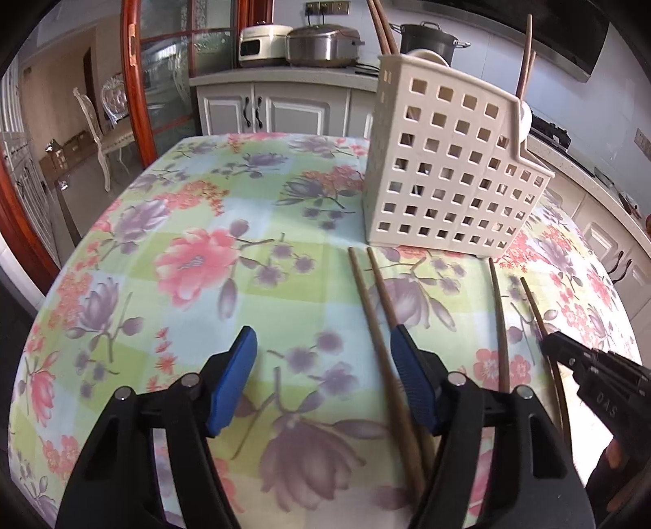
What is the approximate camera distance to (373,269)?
188mm

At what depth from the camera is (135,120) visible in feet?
2.423

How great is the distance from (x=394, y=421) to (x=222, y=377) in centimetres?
9.7

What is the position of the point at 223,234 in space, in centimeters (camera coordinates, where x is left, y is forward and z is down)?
(8.9, 20.8, -3.0)

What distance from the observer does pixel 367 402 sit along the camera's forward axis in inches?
4.94

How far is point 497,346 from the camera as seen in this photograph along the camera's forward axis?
0.149 m

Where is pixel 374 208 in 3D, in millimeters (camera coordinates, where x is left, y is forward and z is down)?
(-37, 179, -44)

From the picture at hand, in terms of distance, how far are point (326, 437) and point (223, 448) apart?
56mm

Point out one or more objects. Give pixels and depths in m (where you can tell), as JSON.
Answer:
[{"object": "wood-framed glass door", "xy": [138, 81]}, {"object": "white perforated utensil holder", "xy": [452, 171], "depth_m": 0.147}, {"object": "floral tablecloth", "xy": [195, 252], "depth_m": 0.191}]

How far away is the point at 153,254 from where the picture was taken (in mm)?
187

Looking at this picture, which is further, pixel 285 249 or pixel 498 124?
pixel 285 249

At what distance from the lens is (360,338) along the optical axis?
152 millimetres

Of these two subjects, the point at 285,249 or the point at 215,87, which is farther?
the point at 215,87

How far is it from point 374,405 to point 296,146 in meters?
0.350

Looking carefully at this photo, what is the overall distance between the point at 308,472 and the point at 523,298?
227 millimetres

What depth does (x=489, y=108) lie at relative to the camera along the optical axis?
4.23 inches

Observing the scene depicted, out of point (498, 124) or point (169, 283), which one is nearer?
point (498, 124)

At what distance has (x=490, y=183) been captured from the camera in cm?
14.7
